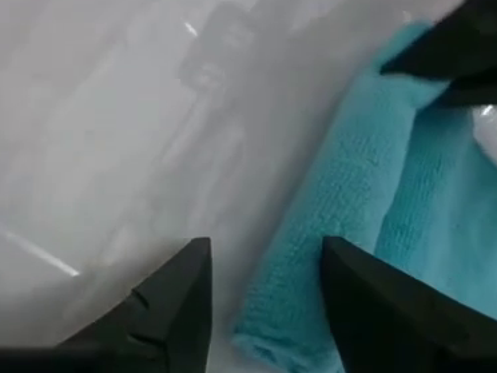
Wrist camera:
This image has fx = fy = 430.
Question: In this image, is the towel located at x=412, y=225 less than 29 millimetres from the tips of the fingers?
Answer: no

